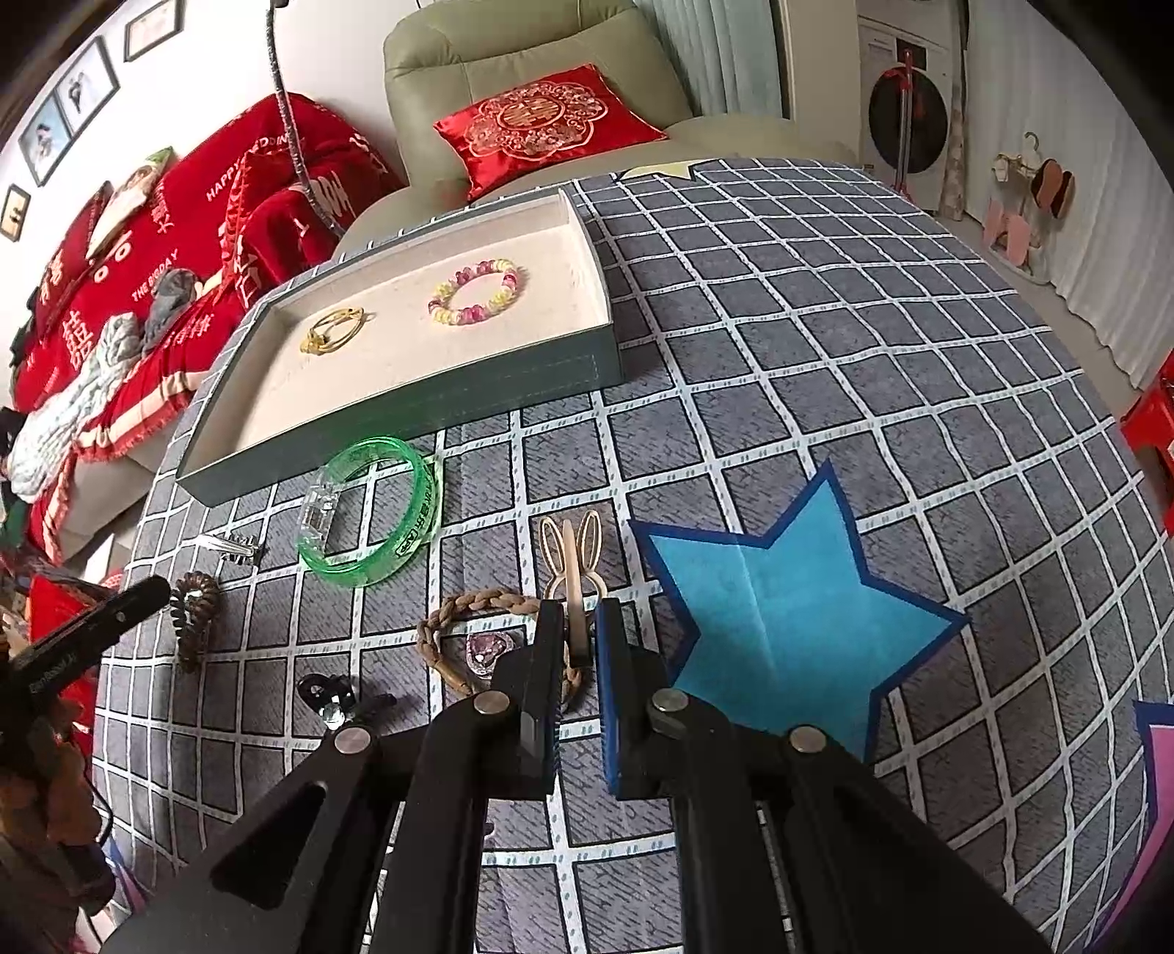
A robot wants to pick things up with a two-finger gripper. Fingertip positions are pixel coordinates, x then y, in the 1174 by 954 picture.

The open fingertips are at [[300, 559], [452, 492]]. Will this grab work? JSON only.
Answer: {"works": true}

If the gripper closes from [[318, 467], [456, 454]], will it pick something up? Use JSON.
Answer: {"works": false, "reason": "slips"}

